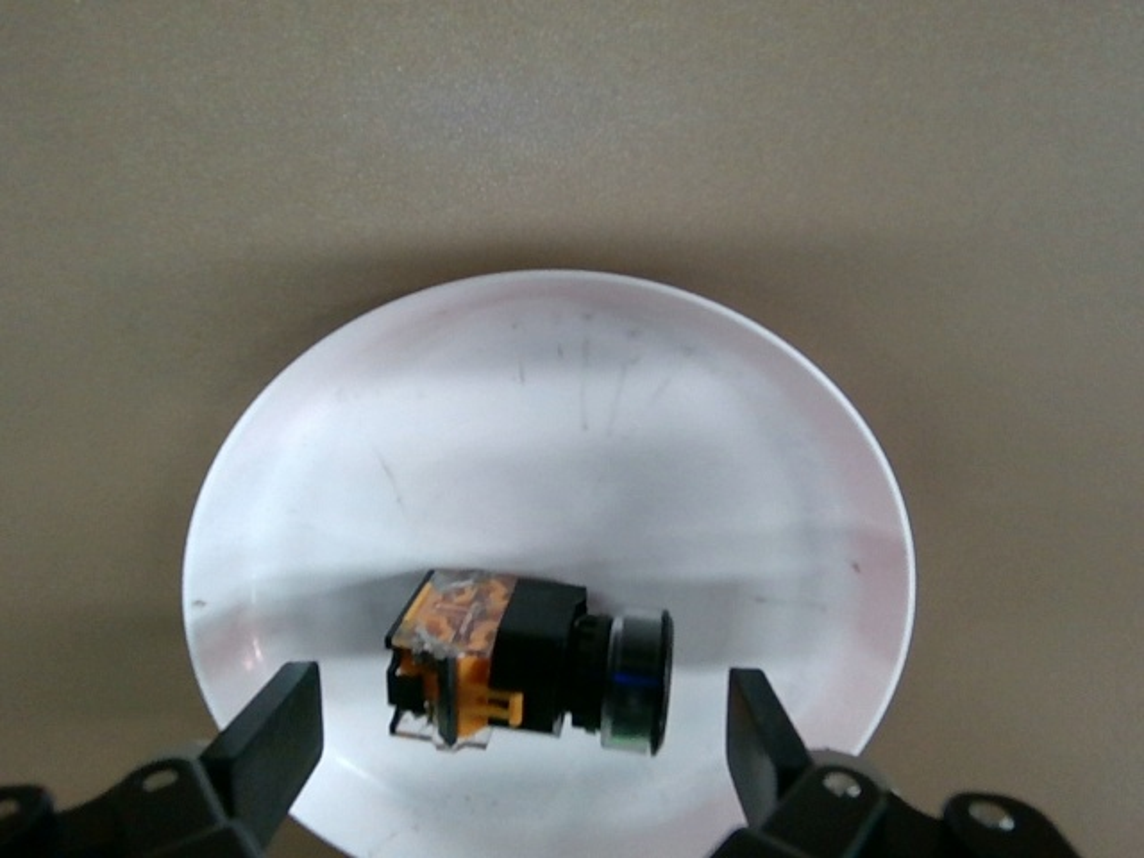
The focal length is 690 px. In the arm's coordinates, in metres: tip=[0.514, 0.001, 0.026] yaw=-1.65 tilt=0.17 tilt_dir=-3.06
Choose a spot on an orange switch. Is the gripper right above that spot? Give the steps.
Orange switch: pixel (521, 671)
Where the gripper would land: (530, 684)
Offset right in the image: about -0.002 m
Offset up in the image: about 0.005 m
Image right, in the arm's axes = (cos(yaw), sin(yaw)) = (cos(-1.65), sin(-1.65)) = (-0.079, -0.997)
Image up, in the arm's axes = (-sin(yaw), cos(yaw)) = (0.997, -0.079)
Move = offset right * image right + offset up * image up = -0.002 * (-0.079, -0.997) + 0.005 * (0.997, -0.079) = (0.005, 0.002) m
Goal = tip + move = (0.514, 0.001) + (0.005, 0.002) = (0.519, 0.003) m
Length of the move = sqrt(0.005^2 + 0.002^2) = 0.005 m
Lined up (within 0.02 m)? 0.005 < 0.02, so yes
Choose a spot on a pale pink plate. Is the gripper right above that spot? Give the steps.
Pale pink plate: pixel (537, 412)
Where the gripper would land: (530, 684)
Offset right in the image: about 0.002 m
Offset up in the image: about 0.058 m
Image right, in the arm's axes = (cos(yaw), sin(yaw)) = (cos(-1.65), sin(-1.65)) = (-0.079, -0.997)
Image up, in the arm's axes = (-sin(yaw), cos(yaw)) = (0.997, -0.079)
Move = offset right * image right + offset up * image up = 0.002 * (-0.079, -0.997) + 0.058 * (0.997, -0.079) = (0.058, -0.007) m
Goal = tip + move = (0.514, 0.001) + (0.058, -0.007) = (0.572, -0.006) m
Length of the move = sqrt(0.058^2 + (-0.007)^2) = 0.058 m
Lined up (within 0.02 m)? 0.058 >= 0.02, so no
